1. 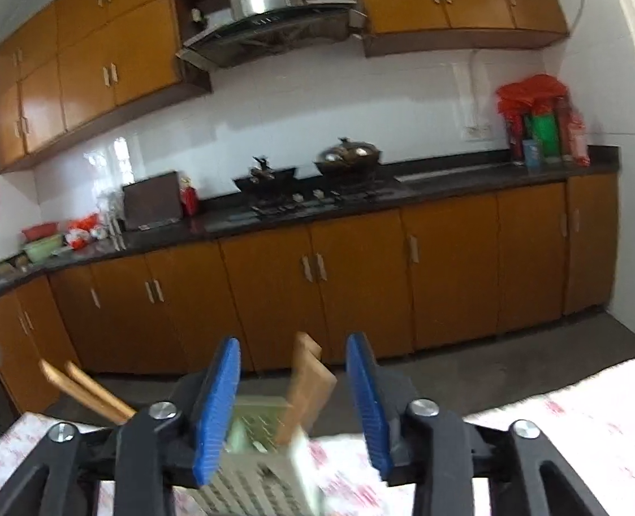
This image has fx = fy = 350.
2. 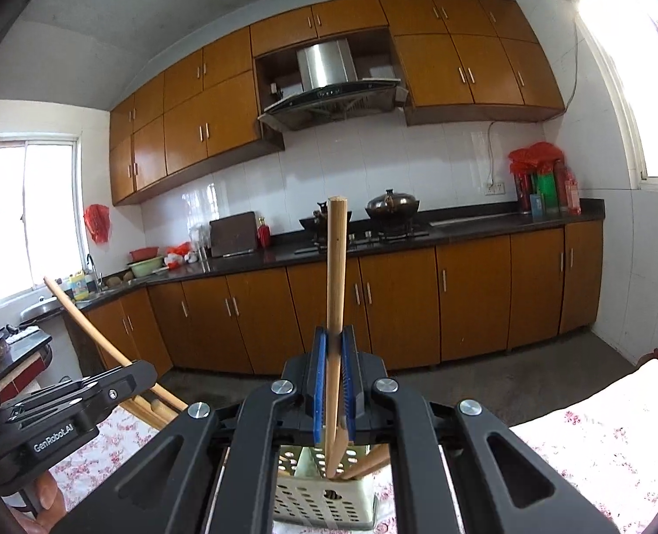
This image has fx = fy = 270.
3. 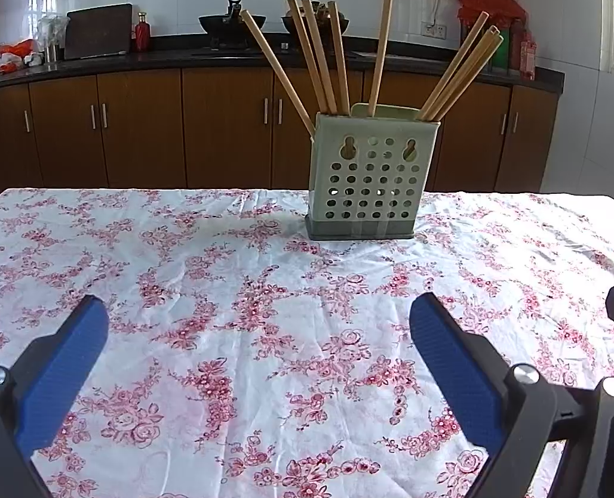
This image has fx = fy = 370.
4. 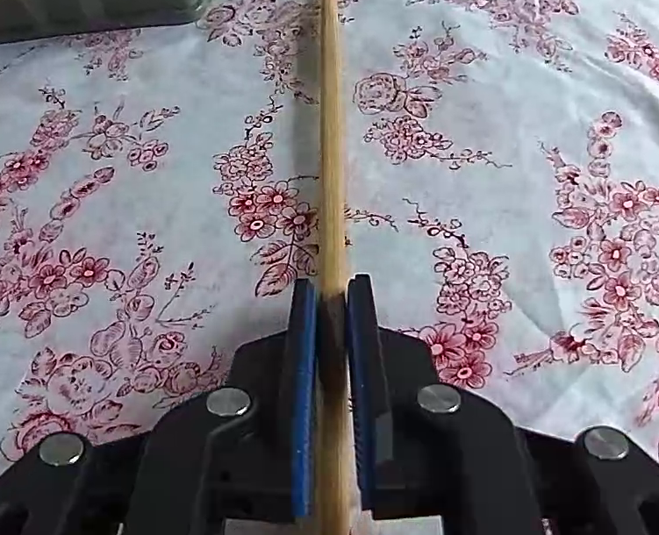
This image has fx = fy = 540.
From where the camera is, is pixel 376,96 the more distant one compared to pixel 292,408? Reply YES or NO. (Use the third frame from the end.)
YES
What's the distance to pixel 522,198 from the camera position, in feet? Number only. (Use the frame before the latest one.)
1.9
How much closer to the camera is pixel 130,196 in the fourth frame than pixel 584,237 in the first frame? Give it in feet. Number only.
3.7
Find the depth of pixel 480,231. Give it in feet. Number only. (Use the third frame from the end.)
3.8
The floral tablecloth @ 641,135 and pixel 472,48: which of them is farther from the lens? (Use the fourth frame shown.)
pixel 472,48
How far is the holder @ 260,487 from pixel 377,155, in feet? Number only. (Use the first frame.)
4.7
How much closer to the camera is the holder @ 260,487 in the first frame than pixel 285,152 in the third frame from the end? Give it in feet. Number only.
5.1
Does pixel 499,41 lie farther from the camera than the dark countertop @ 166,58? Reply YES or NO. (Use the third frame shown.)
NO
